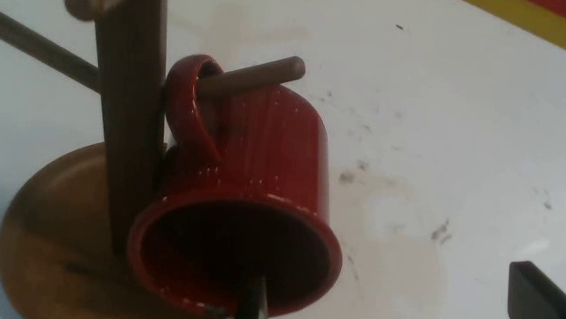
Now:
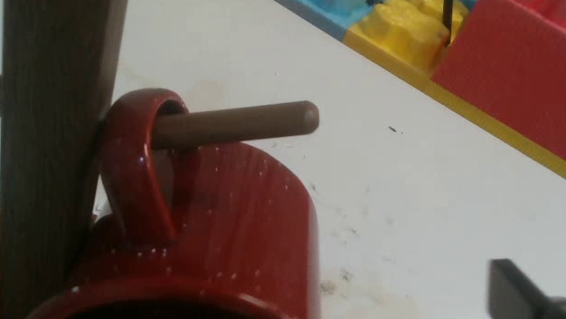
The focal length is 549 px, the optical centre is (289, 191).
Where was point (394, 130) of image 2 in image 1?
[401, 28]
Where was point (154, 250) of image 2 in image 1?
[208, 169]
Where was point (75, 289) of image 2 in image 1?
[164, 198]
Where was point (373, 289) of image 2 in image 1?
[385, 174]
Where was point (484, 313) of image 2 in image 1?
[482, 182]
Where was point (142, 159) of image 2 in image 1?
[192, 111]
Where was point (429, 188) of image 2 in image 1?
[435, 79]
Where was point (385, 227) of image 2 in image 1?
[394, 120]
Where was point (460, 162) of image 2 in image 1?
[464, 50]
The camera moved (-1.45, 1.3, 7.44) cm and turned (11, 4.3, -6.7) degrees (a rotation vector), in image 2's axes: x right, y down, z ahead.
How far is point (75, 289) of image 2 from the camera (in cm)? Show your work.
Match in image 1: (164, 198)
Lens distortion: small
Corrected for the turn = (164, 198) rotated by (-11, -4.3, 6.7) degrees = (111, 288)
Disparity in x = 111 − 75 = 36 px
Pixels from centre = 111 − 289 = -178 px
Depth = (focal length × move right − pixels from centre × move ahead) ÷ disparity = (549 × (-1.45) − (-178) × 7.44) ÷ 36 = (-796.05 − (-1324.32)) ÷ 36 = 528.27 ÷ 36 = 14.7 cm
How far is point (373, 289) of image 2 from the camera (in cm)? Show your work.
Match in image 1: (385, 174)
Lens distortion: small
Corrected for the turn = (385, 174) rotated by (-11, -4.3, 6.7) degrees = (339, 289)
Disparity in x = 339 − 373 = -34 px
Pixels from centre = 339 − 289 = 50 px
Depth = (focal length × move right − pixels from centre × move ahead) ÷ disparity = (549 × (-1.45) − 50 × 7.44) ÷ (-34) = (-796.05 − 372) ÷ (-34) = -1168.05 ÷ (-34) = 34.4 cm
